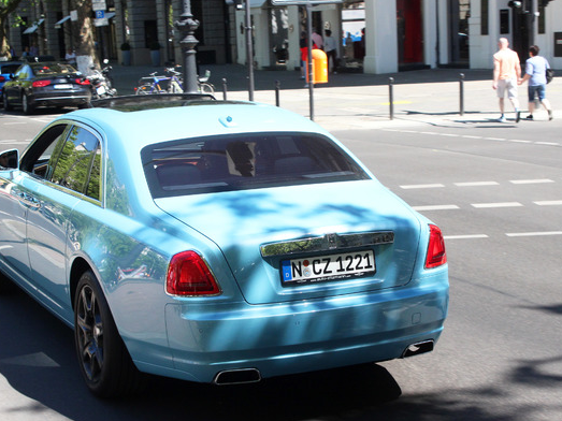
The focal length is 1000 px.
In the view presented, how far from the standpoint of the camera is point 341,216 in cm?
484

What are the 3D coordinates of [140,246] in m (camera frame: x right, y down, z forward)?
(-0.67, 0.17, 4.79)

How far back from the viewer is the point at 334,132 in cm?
2088

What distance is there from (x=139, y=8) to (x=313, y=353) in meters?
58.1

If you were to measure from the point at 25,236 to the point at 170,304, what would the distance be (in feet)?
7.13

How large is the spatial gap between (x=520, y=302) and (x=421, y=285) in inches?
91.7

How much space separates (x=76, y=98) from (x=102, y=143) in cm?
2401

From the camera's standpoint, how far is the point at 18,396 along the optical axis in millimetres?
5332

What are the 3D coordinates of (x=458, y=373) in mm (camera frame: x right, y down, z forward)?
(980, 900, 5556)

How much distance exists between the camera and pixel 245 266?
15.0ft

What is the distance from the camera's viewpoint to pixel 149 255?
4699mm

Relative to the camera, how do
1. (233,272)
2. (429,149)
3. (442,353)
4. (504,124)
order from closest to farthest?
(233,272) → (442,353) → (429,149) → (504,124)

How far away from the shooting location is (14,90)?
3047cm

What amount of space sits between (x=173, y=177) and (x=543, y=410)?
7.24 ft

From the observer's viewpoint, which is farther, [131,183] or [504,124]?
[504,124]

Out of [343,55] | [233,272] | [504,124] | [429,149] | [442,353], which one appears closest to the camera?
[233,272]

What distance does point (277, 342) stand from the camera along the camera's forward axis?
4.57 metres

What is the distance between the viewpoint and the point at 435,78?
3456cm

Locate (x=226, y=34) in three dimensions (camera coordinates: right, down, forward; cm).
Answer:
(-305, -979, 5583)

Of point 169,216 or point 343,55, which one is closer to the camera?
point 169,216

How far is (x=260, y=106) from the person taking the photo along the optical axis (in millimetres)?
6209

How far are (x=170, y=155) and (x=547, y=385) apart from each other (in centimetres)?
235

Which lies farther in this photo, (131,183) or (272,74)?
(272,74)
